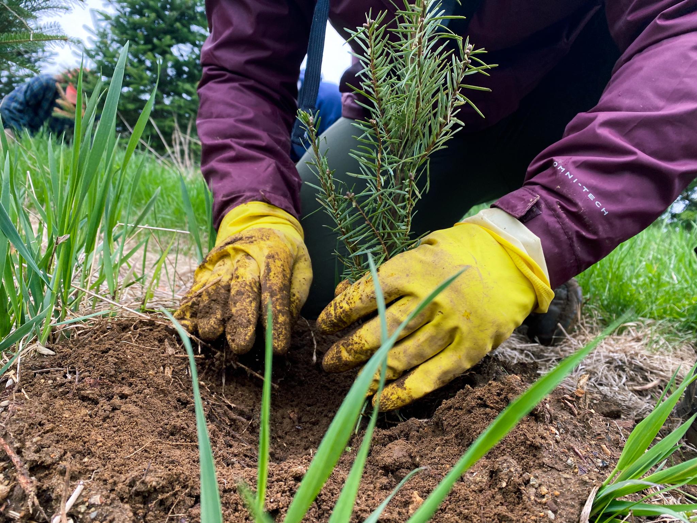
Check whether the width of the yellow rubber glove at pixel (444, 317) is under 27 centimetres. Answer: yes
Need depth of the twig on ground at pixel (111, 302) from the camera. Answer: approx. 52.8 centimetres
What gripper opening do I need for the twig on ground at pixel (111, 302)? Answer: approx. 0.3 centimetres
